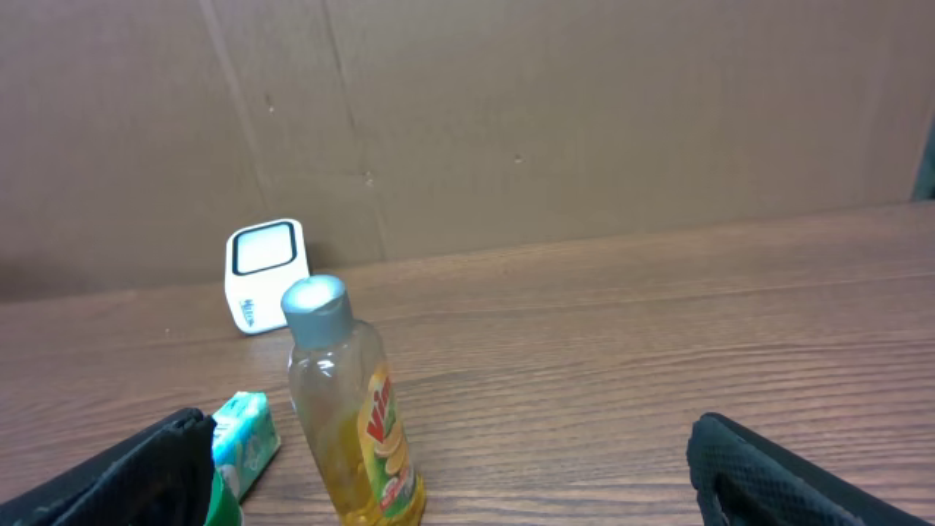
Which side should I shove the teal packet at (244, 444) from, right or left, so it slides out of the frame across the closer side edge? right
Splitting the photo into two halves along a vertical line through the gripper, is the teal packet at (244, 444) missing from the right or left part? right
